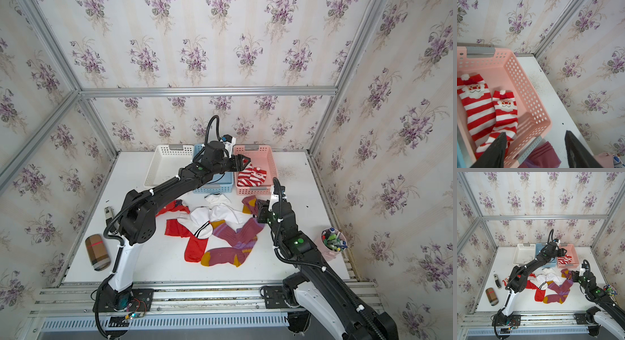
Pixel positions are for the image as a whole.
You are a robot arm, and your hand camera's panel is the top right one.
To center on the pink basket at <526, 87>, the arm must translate left.
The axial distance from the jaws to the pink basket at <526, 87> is 238 mm.
